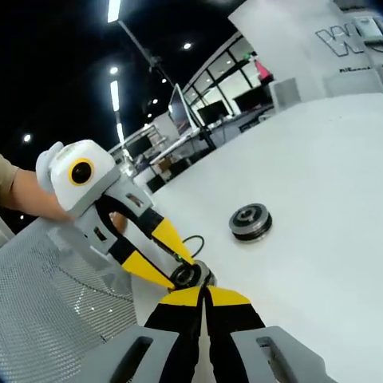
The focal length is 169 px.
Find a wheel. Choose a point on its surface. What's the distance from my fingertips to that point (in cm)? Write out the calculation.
Where the fingertips would meet: pixel (209, 279), depth ≈ 12.5 cm
Wheel: pixel (251, 220), depth ≈ 15.8 cm
Ahead = object depth - fingertip depth = 15.8 - 12.5 = 3.3 cm
Right of the fingertips ≈ 4.1 cm
Down from the fingertips ≈ -4.5 cm
Total distance = sqrt(ahead^2 + right^2 + down^2) = sqrt(3.3^2 + 4.1^2 + (-4.5)^2) = 6.9 cm
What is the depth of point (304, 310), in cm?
7.8
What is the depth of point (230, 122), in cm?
199.4
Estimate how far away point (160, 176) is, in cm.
338.6
